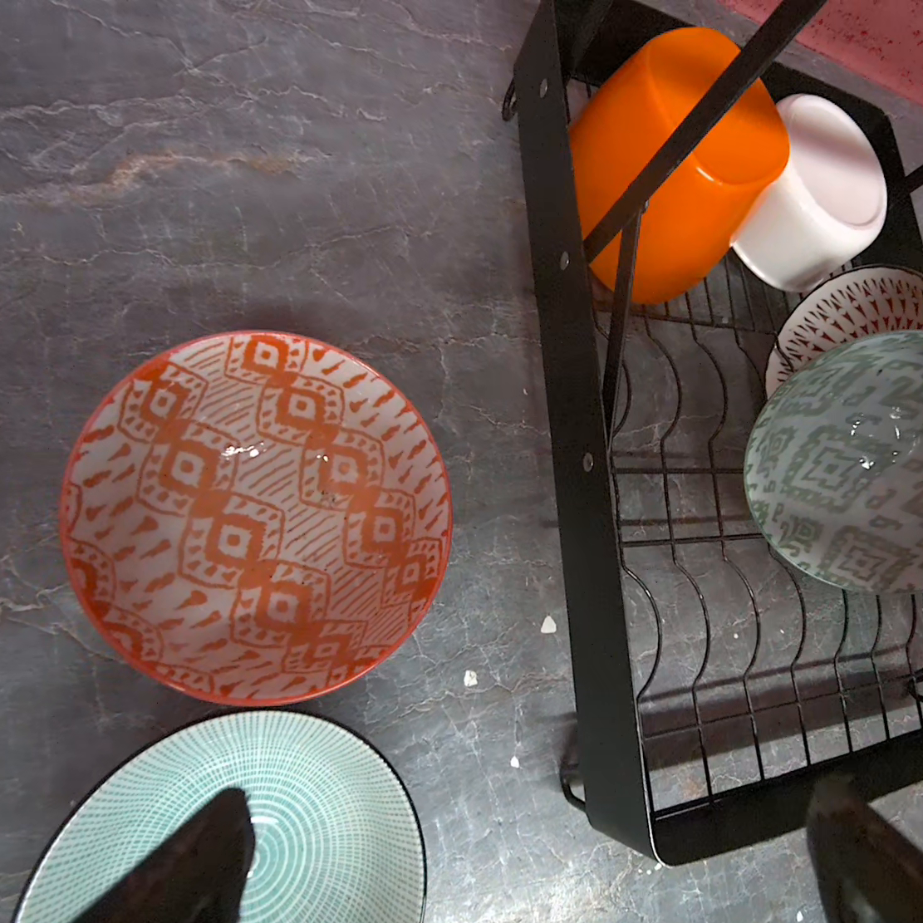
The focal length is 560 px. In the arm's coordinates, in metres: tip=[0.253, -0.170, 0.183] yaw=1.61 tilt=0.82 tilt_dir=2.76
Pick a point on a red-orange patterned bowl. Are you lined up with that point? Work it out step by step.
Red-orange patterned bowl: pixel (257, 507)
Where the gripper would land if it went straight down: (366, 721)
Gap right in the image: about -0.052 m
Gap up in the image: about 0.080 m
Image right, in the arm's axes = (cos(yaw), sin(yaw)) = (cos(1.61), sin(1.61)) = (-0.039, 0.999)
Image up, in the arm's axes = (-sin(yaw), cos(yaw)) = (-0.999, -0.039)
Move = gap right * image right + gap up * image up = -0.052 * (-0.039, 0.999) + 0.080 * (-0.999, -0.039) = (-0.078, -0.055) m
New position = tip + move = (0.253, -0.170) + (-0.078, -0.055) = (0.175, -0.225) m
Length of the move = sqrt((-0.078)^2 + (-0.055)^2) = 0.095 m
Lined up (within 0.02 m)? 0.095 >= 0.02, so no
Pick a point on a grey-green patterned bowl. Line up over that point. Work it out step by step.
Grey-green patterned bowl: pixel (877, 438)
Where the gripper would land if it went straight down: (366, 721)
Gap right in the image: about 0.231 m
Gap up in the image: about 0.124 m
Image right, in the arm's axes = (cos(yaw), sin(yaw)) = (cos(1.61), sin(1.61)) = (-0.039, 0.999)
Image up, in the arm's axes = (-sin(yaw), cos(yaw)) = (-0.999, -0.039)
Move = gap right * image right + gap up * image up = 0.231 * (-0.039, 0.999) + 0.124 * (-0.999, -0.039) = (-0.133, 0.226) m
New position = tip + move = (0.253, -0.170) + (-0.133, 0.226) = (0.120, 0.056) m
Length of the move = sqrt((-0.133)^2 + 0.226^2) = 0.262 m
Lined up before moving (within 0.02 m)? 0.262 >= 0.02, so no
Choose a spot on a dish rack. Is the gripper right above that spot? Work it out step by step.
Dish rack: pixel (755, 679)
Where the gripper would land if it went straight down: (366, 721)
Gap right in the image: about 0.228 m
Gap up in the image: about 0.011 m
Image right, in the arm's axes = (cos(yaw), sin(yaw)) = (cos(1.61), sin(1.61)) = (-0.039, 0.999)
Image up, in the arm's axes = (-sin(yaw), cos(yaw)) = (-0.999, -0.039)
Move = gap right * image right + gap up * image up = 0.228 * (-0.039, 0.999) + 0.011 * (-0.999, -0.039) = (-0.020, 0.227) m
New position = tip + move = (0.253, -0.170) + (-0.020, 0.227) = (0.233, 0.057) m
Length of the move = sqrt((-0.020)^2 + 0.227^2) = 0.228 m
Lined up (within 0.02 m)? 0.228 >= 0.02, so no
